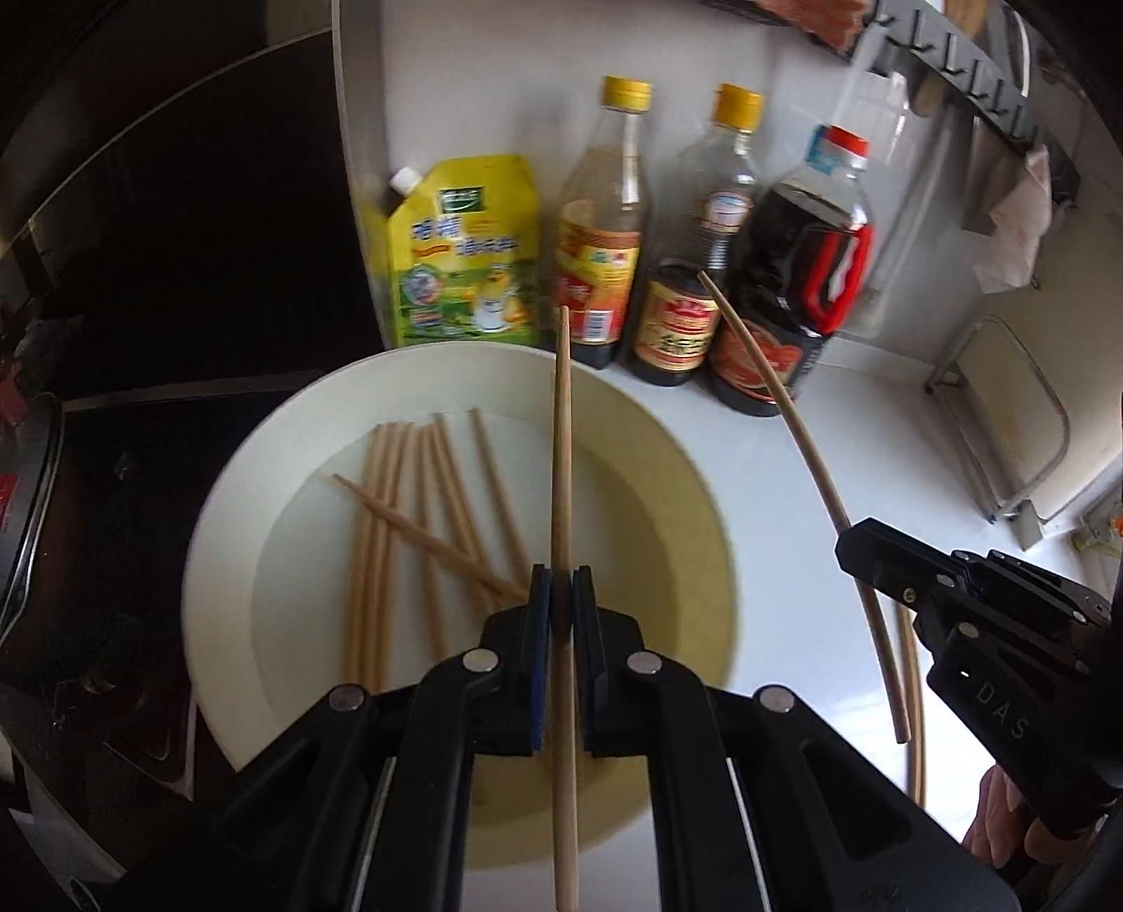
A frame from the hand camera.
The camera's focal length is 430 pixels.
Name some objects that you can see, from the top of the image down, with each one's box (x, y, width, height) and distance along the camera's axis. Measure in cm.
- yellow pouch: [389, 154, 150, 192], 31.2 cm
- white bowl: [183, 342, 554, 524], 21.5 cm

